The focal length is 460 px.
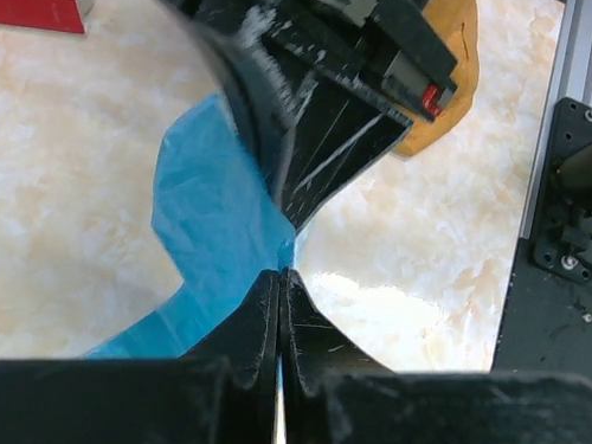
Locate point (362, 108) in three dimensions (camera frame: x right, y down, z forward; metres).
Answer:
(0.024, -0.042, 0.171)

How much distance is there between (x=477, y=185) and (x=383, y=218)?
10.9 cm

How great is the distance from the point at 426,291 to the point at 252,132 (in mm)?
293

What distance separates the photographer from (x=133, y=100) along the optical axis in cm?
40.4

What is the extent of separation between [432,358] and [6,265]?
35.1 centimetres

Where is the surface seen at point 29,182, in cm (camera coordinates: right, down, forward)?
(-21.5, -3.2, 36.2)

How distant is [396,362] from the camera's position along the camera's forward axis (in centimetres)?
38.9

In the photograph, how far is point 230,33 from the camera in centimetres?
11.4

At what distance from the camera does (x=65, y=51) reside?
15.82 inches

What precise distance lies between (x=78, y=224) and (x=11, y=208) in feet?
0.174

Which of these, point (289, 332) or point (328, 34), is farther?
point (328, 34)

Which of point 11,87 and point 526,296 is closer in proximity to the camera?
point 11,87

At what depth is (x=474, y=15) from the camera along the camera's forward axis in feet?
1.271

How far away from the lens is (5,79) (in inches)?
15.04

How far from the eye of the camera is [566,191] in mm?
457

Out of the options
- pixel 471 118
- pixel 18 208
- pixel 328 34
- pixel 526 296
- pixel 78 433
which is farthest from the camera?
pixel 471 118

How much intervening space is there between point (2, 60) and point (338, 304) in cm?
35.7

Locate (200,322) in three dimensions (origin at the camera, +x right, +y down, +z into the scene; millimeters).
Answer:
(-74, 78, 356)

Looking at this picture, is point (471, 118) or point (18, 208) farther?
point (471, 118)

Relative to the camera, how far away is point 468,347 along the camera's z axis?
408mm

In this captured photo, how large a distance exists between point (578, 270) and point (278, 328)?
0.442 metres

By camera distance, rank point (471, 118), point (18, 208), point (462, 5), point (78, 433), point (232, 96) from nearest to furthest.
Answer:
point (78, 433), point (232, 96), point (462, 5), point (18, 208), point (471, 118)

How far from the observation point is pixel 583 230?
456 mm
